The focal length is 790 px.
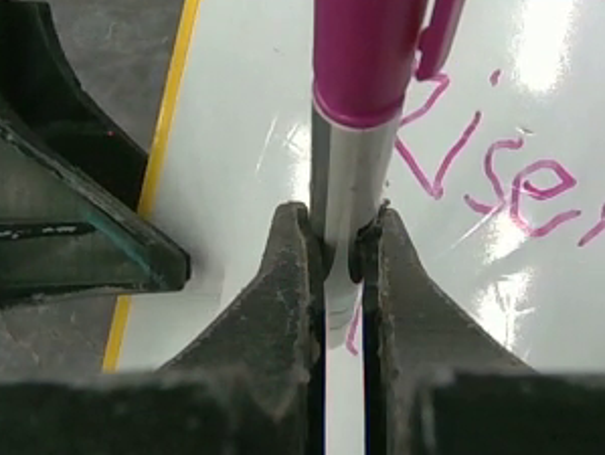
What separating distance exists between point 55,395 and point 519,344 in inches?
8.14

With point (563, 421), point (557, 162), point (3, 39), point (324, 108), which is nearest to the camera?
point (563, 421)

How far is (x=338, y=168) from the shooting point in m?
0.105

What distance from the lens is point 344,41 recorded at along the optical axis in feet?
0.261

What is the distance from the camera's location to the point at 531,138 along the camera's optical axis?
0.732ft

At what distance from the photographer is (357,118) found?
0.093 meters

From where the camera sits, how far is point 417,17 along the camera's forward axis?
77 millimetres

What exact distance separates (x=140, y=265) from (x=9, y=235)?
45 mm

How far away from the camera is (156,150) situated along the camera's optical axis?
28.0 centimetres

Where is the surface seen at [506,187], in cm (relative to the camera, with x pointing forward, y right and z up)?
(22.8, 6.0, 1.2)

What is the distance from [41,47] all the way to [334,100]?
0.269 meters

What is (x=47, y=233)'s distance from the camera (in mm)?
272

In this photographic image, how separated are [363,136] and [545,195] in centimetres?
14.1

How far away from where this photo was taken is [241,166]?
26.6 centimetres

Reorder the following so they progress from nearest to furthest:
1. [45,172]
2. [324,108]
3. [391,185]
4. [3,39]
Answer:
[324,108], [391,185], [45,172], [3,39]

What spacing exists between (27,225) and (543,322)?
16.9cm

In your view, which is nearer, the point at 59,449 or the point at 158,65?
the point at 59,449

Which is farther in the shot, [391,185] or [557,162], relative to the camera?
[391,185]

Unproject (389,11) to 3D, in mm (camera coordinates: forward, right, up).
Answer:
(74, 8, 21)

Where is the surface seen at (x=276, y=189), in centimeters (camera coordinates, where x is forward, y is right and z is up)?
(26.1, -0.8, 1.3)

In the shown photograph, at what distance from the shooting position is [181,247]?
27.7cm

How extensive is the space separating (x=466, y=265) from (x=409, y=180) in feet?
0.101

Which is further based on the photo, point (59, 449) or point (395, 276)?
point (395, 276)
